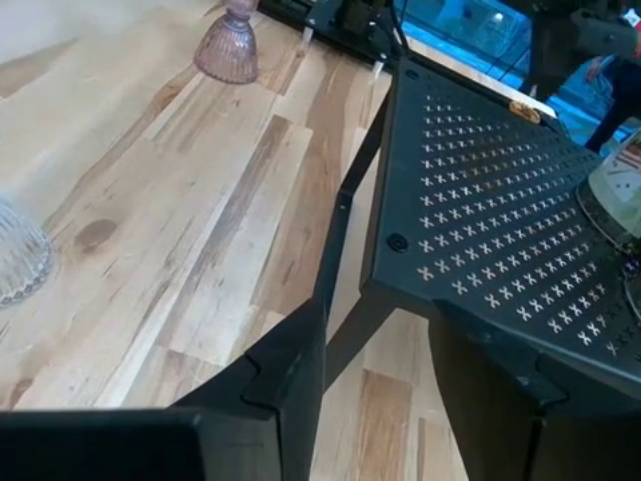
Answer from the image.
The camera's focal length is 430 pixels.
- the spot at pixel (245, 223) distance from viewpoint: 34.3 cm
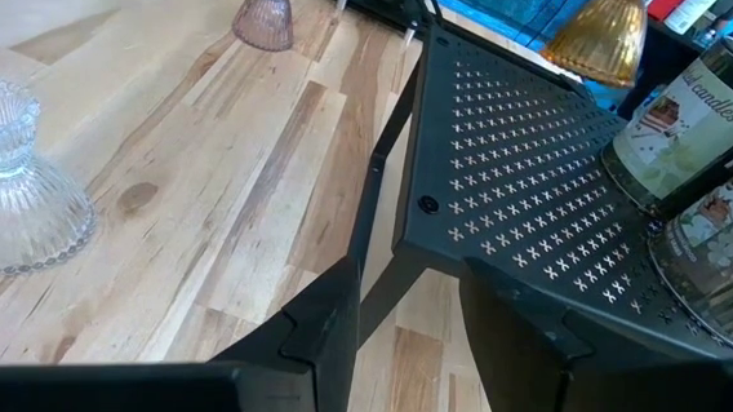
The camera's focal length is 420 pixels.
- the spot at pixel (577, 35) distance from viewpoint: 26.0 cm
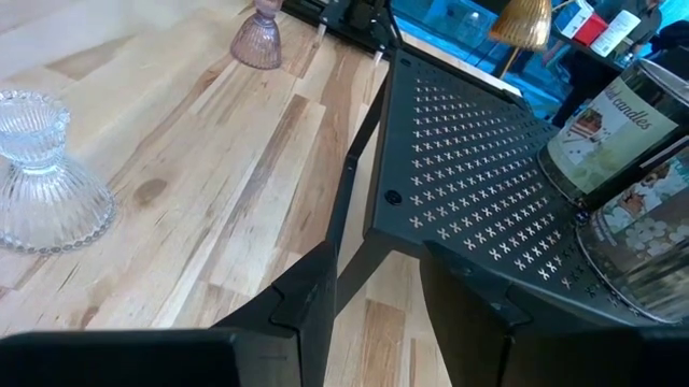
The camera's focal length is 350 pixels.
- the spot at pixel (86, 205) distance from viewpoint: 23.7 cm
